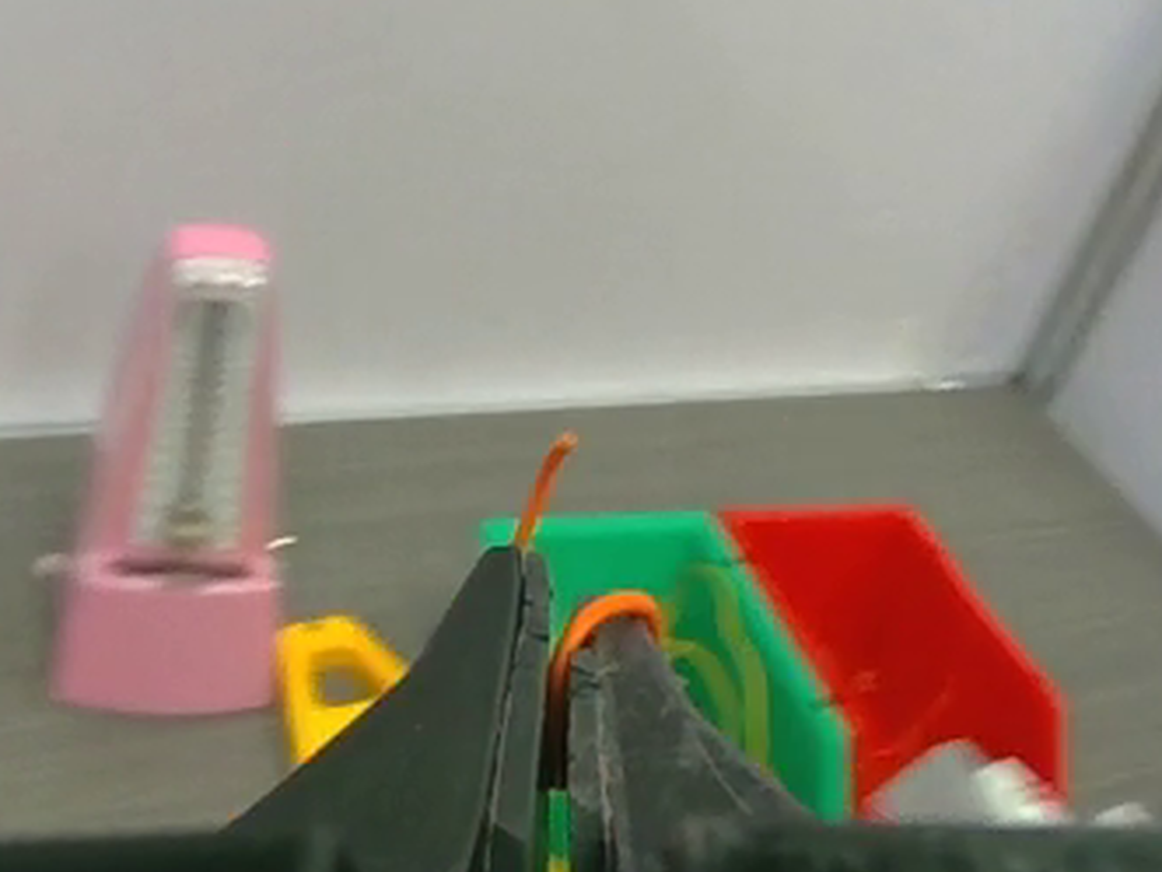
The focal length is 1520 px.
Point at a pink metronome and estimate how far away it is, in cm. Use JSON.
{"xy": [173, 576], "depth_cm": 61.4}
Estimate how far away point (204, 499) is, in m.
0.603
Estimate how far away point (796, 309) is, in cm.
97.7
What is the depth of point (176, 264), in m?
0.559
